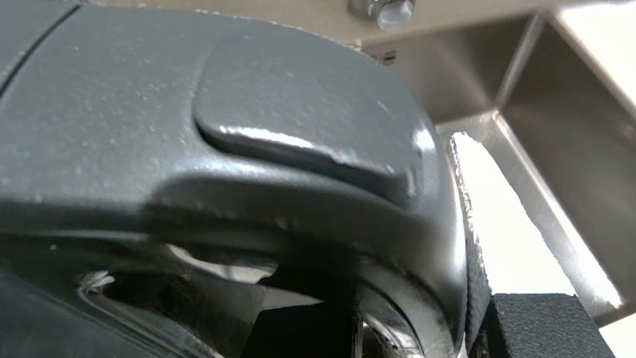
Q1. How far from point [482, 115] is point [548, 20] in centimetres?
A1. 19.0

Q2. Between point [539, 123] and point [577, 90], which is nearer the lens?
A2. point [577, 90]

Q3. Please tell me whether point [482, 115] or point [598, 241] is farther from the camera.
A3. point [482, 115]

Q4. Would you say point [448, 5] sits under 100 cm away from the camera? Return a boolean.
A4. True

